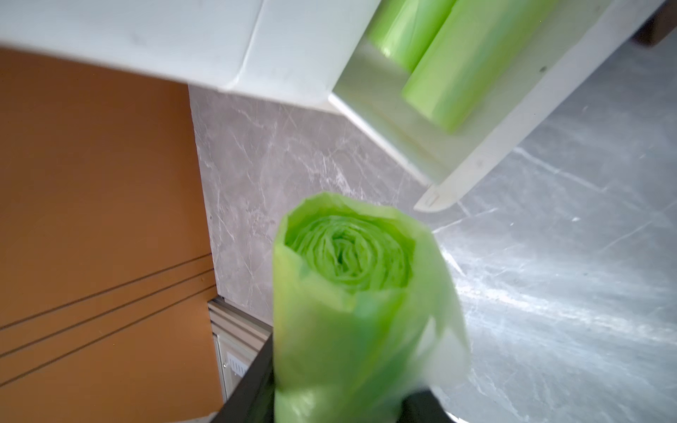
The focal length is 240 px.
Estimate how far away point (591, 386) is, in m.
0.176
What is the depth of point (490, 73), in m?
0.158
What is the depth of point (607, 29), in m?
0.098
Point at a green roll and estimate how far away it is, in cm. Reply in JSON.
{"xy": [487, 30], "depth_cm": 14.2}
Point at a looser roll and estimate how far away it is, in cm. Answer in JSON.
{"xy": [405, 24], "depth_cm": 16.2}
